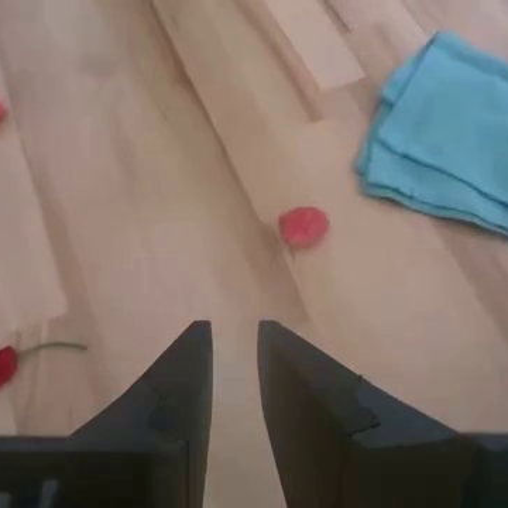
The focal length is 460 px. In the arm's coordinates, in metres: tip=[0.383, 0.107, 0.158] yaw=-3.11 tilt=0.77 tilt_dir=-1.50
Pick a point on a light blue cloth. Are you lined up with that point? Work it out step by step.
Light blue cloth: at (497, 154)
Going straight down, the gripper lands at: (226, 405)
Error right in the image ~ 0.198 m
Error up in the image ~ 0.170 m
Image right, in the arm's axes = (cos(yaw), sin(yaw)) = (cos(-3.11), sin(-3.11)) = (-1.000, -0.032)
Image up, in the arm's axes = (-sin(yaw), cos(yaw)) = (0.032, -1.000)
Move = error right * image right + error up * image up = 0.198 * (-1.000, -0.032) + 0.170 * (0.032, -1.000) = (-0.193, -0.176) m
Target = tip + move = (0.383, 0.107) + (-0.193, -0.176) = (0.190, -0.069) m
Distance to move = sqrt((-0.193)**2 + (-0.176)**2) = 0.261 m
Lined up (within 0.02 m)? 0.261 >= 0.02, so no
